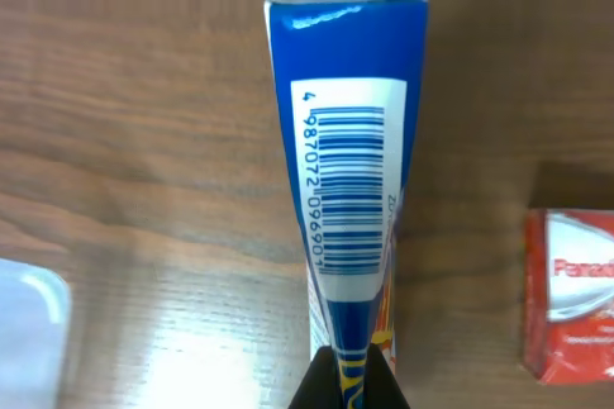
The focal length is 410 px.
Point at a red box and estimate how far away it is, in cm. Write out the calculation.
Position in the image: (607, 295)
Opposite edges: (607, 381), (609, 211)
Span in pixels = sqrt((609 - 607)^2 + (381 - 211)^2) = 170 px
Actual span ≈ 8.0 cm
Distance = focal length * actual span / span in pixels = 410 * 8.0 / 170 = 19.3 cm
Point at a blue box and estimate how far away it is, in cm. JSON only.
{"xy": [342, 190], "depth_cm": 7.5}
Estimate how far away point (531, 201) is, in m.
0.228
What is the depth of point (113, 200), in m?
0.228
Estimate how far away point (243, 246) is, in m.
0.230
